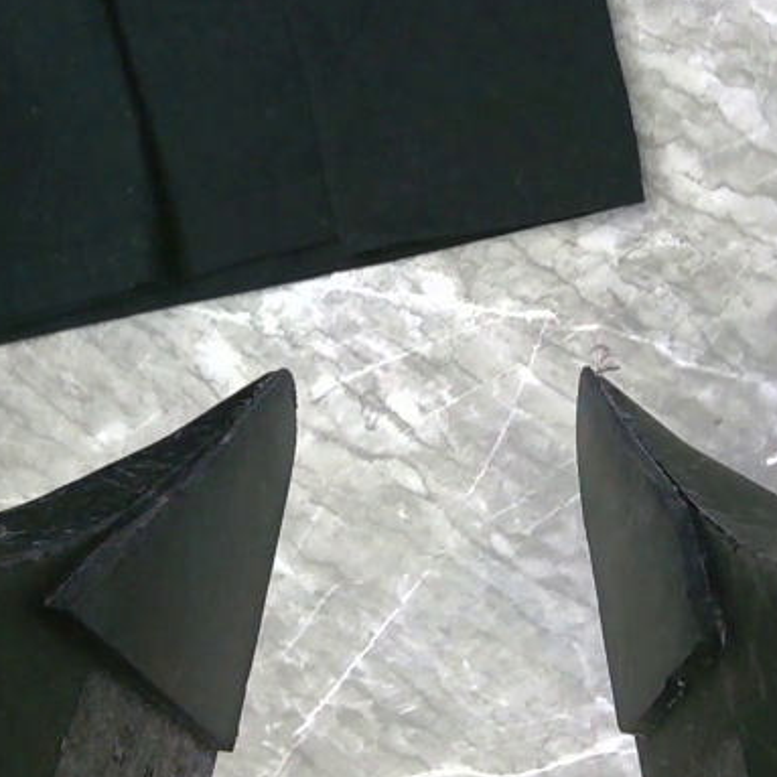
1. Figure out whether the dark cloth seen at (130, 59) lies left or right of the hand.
Hmm, left.
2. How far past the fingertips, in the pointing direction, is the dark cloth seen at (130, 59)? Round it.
Estimated 16cm.
